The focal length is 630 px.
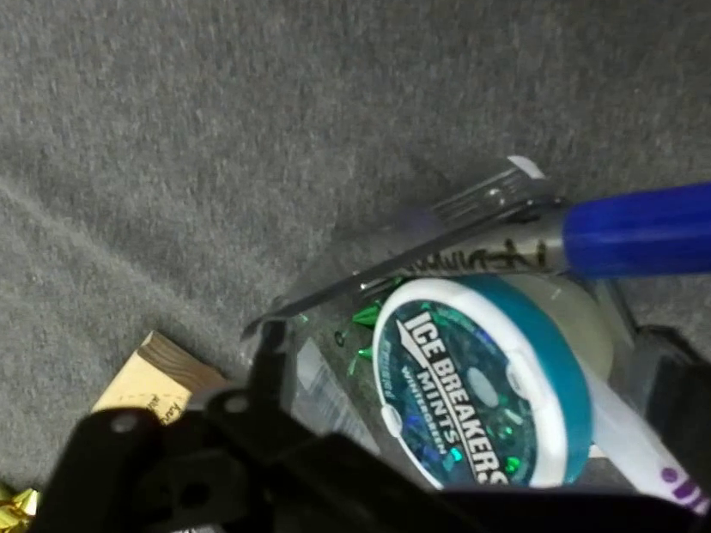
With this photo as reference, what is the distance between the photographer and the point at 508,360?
17.1cm

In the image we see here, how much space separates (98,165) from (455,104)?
0.144m

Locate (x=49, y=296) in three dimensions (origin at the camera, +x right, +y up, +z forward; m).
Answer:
(-0.141, -0.014, 0.289)

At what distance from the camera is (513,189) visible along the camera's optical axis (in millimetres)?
219

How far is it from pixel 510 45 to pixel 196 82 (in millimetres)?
113

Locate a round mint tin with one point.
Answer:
(464, 387)

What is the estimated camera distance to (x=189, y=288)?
274mm

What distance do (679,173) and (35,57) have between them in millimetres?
238

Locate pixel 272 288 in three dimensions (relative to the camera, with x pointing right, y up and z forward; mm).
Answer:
(-35, -10, 267)

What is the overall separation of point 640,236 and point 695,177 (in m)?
0.116

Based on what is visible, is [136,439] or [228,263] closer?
[136,439]

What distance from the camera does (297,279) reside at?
25.8 centimetres

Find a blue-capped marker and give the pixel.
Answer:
(704,221)

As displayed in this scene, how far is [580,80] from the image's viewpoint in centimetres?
20.9

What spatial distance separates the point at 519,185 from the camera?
8.69 inches

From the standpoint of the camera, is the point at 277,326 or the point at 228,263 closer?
the point at 277,326

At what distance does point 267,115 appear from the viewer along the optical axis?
0.769ft

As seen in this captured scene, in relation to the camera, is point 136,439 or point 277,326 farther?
point 277,326

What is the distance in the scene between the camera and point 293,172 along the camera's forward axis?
242 millimetres
